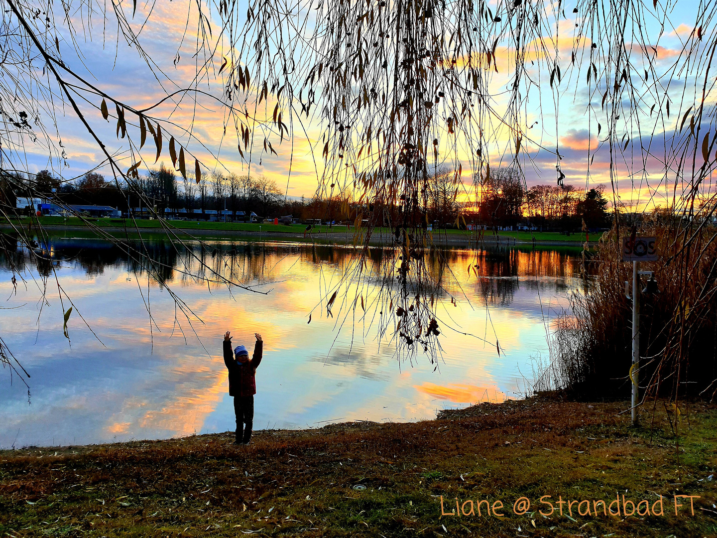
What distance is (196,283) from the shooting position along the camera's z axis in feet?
71.3

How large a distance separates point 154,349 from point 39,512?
8413 mm

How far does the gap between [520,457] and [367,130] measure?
426cm

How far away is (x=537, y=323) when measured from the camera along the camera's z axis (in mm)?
16203

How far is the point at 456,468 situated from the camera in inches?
203

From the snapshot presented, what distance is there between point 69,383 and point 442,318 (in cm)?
1087

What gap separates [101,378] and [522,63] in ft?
33.1

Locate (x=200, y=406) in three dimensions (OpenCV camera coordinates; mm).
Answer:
(-2920, 2541, 8844)

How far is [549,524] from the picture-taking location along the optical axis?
3797 mm

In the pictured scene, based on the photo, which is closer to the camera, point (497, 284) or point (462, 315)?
point (462, 315)

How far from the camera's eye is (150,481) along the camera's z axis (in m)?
4.88

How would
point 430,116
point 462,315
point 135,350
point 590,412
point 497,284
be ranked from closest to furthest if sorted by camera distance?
point 430,116
point 590,412
point 135,350
point 462,315
point 497,284

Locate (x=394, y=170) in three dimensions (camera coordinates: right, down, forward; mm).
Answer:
(216, -596, 2891)

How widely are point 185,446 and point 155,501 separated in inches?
80.5

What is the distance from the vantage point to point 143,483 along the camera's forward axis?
4844mm

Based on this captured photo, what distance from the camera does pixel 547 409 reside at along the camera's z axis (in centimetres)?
817

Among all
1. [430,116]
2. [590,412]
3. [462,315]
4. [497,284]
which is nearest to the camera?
[430,116]

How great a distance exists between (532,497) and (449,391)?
5.96 metres

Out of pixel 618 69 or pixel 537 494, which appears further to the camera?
pixel 537 494

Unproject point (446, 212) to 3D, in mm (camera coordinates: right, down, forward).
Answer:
(562, -358, 3055)

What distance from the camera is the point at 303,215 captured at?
3105 mm

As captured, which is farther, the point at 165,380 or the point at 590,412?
the point at 165,380

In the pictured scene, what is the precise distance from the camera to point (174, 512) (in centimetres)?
418
